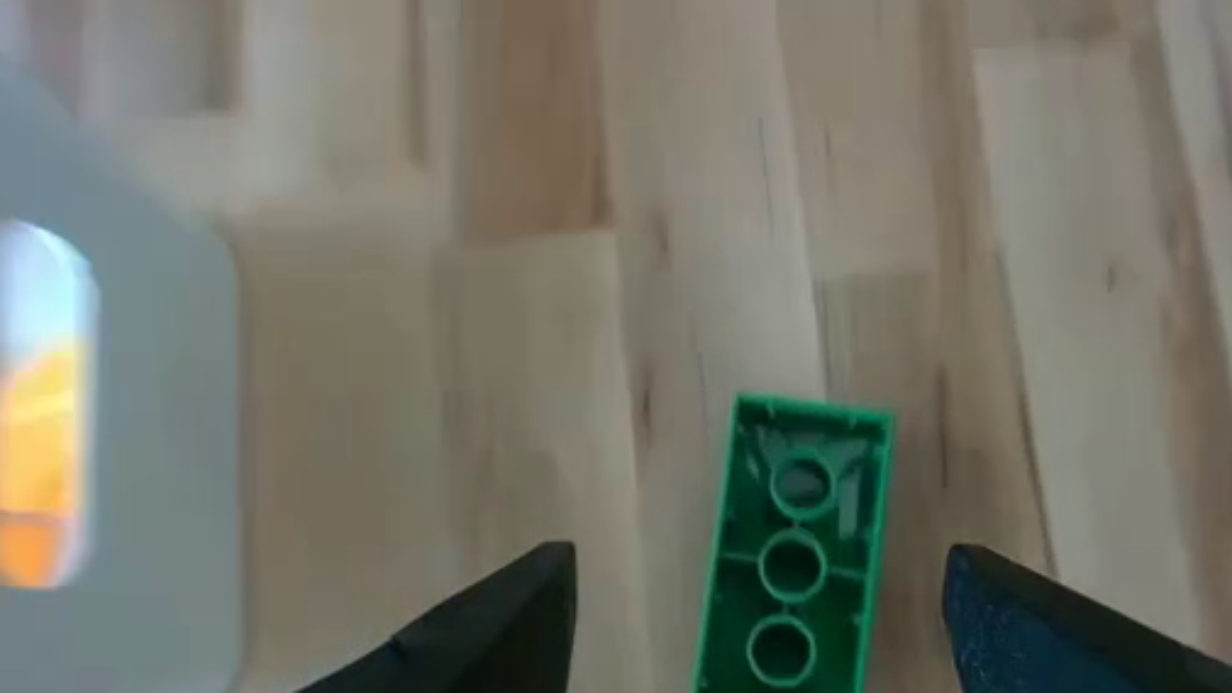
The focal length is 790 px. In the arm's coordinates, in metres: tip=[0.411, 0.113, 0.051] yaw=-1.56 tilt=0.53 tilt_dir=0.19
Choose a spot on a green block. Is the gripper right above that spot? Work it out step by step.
Green block: pixel (808, 455)
Going straight down, the gripper lands at: (780, 584)
Offset right in the image ≈ 0.006 m
Offset up in the image ≈ 0.024 m
Image right, in the arm's axes = (cos(yaw), sin(yaw)) = (cos(-1.56), sin(-1.56)) = (0.011, -1.000)
Image up, in the arm's axes = (-sin(yaw), cos(yaw)) = (1.000, 0.011)
Move = offset right * image right + offset up * image up = 0.006 * (0.011, -1.000) + 0.024 * (1.000, 0.011) = (0.024, -0.006) m
New position = tip + move = (0.411, 0.113) + (0.024, -0.006) = (0.435, 0.107) m
Distance to move = sqrt(0.024^2 + (-0.006)^2) = 0.025 m
Lined up (within 0.02 m)? 0.025 >= 0.02, so no
